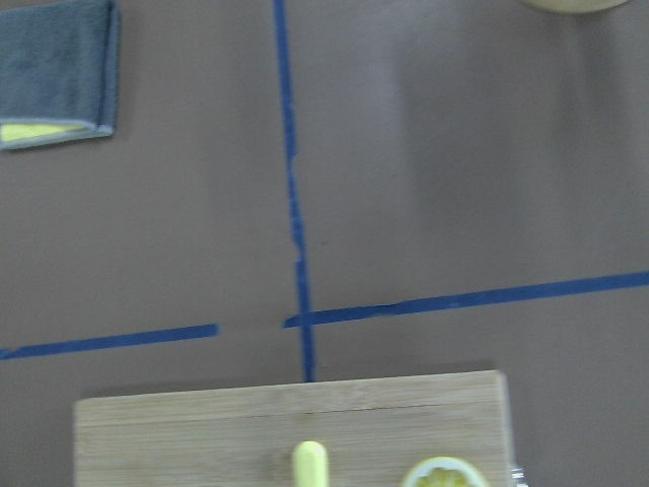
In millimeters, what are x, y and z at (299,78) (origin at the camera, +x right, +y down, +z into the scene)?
(-22, -136, 390)

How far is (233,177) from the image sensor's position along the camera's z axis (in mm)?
391

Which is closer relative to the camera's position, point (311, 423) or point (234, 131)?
point (311, 423)

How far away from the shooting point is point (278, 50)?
396 mm

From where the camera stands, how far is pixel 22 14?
43.1 centimetres

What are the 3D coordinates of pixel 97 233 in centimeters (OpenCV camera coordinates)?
(-19.7, -0.7, 40.6)

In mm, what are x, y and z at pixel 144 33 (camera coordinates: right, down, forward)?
(-162, -186, 419)

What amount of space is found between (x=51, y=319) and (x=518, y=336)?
38.3cm

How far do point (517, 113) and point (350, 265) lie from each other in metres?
0.172

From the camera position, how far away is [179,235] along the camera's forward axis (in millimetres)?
393

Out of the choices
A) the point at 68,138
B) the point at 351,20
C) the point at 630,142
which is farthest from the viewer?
the point at 68,138

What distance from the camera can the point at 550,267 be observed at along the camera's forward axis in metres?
0.342

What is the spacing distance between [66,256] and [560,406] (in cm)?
41.3

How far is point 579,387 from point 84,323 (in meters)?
0.392

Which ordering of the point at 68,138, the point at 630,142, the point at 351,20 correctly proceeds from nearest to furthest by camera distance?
the point at 630,142 < the point at 351,20 < the point at 68,138

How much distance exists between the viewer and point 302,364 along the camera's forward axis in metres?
0.365

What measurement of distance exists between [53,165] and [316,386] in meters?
0.304

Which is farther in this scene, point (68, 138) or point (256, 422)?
point (68, 138)

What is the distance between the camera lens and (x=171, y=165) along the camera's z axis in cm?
40.1

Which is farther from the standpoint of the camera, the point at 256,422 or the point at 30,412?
the point at 30,412

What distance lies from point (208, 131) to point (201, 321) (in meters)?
0.159

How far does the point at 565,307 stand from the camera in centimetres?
33.7

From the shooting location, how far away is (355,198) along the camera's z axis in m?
0.371
